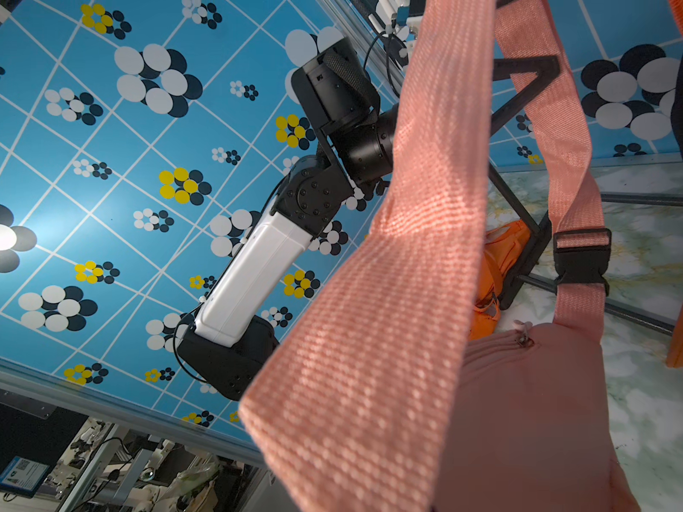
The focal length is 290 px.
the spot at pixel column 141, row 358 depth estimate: 72.2 cm
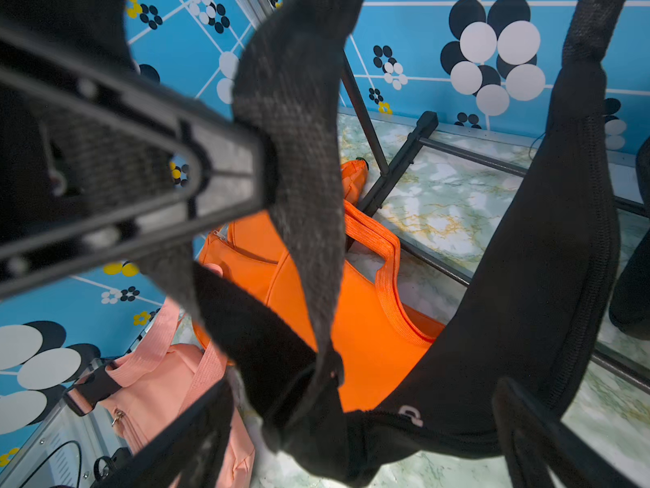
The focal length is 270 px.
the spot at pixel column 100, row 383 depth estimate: 42.4 cm
